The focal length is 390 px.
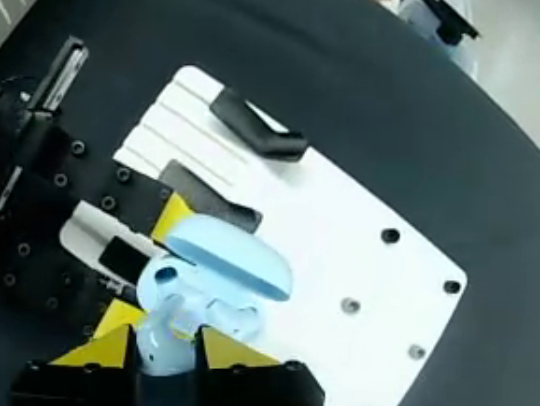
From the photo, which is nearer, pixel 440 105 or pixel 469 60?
pixel 440 105

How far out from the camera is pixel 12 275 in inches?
4.89

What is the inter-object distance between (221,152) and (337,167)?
8.8 centimetres

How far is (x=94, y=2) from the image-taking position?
0.27 meters

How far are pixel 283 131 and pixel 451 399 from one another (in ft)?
0.97

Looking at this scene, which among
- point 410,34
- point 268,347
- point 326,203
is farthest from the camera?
point 410,34

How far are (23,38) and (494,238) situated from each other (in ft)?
1.51

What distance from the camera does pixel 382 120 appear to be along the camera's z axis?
1.049 feet

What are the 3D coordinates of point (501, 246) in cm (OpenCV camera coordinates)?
(23.6, 4.4, 34.5)

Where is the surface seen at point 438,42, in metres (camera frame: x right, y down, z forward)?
(0.524, -0.450, 1.029)

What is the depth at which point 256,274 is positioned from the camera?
12.6 cm

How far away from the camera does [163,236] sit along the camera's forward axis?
0.14 metres

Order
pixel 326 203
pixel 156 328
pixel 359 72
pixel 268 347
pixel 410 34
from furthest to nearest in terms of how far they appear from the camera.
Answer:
1. pixel 410 34
2. pixel 359 72
3. pixel 326 203
4. pixel 268 347
5. pixel 156 328

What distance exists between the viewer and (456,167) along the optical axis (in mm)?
337

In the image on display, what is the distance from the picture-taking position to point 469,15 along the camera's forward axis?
1.35 m

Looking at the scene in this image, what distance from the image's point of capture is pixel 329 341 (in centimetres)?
28.1

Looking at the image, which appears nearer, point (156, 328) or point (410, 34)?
point (156, 328)

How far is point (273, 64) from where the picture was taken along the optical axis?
300mm

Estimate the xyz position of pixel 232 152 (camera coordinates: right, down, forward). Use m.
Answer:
(-0.026, -0.036, 0.276)

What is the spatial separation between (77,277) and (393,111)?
28.3 centimetres

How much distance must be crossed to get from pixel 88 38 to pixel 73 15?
27 millimetres

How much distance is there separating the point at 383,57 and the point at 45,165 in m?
0.30

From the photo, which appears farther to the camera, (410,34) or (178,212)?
(410,34)
